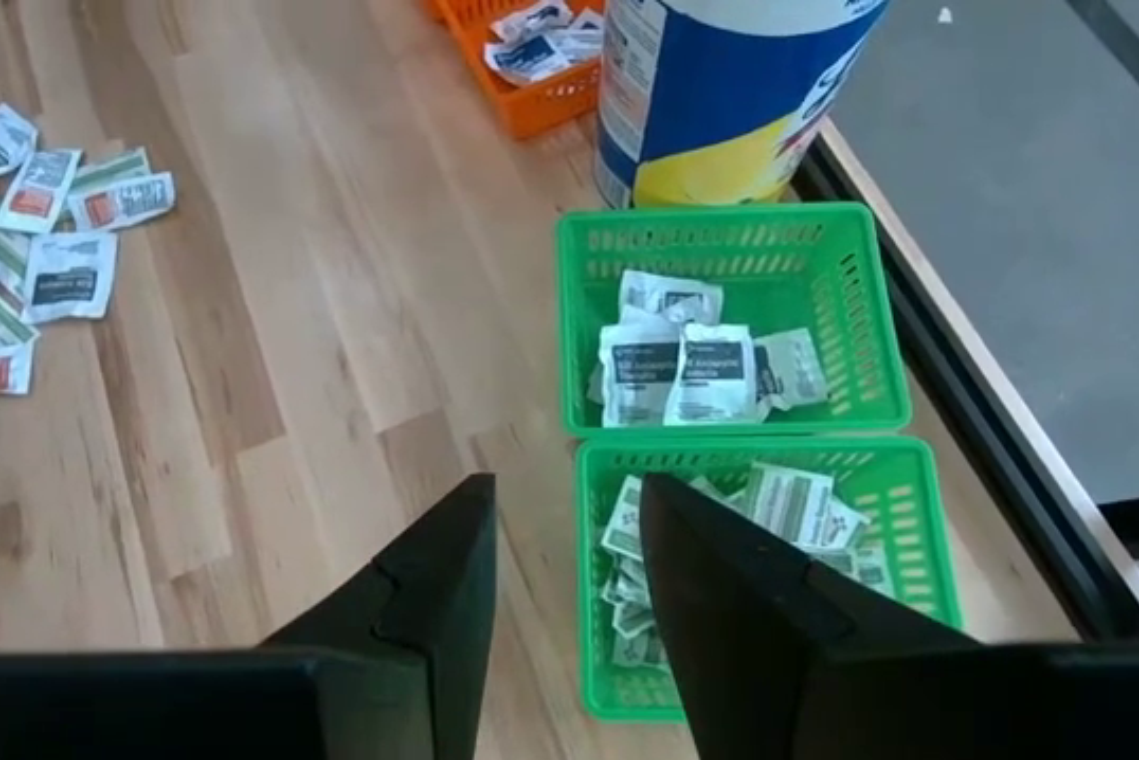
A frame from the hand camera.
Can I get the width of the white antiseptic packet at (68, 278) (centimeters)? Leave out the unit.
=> 5.2
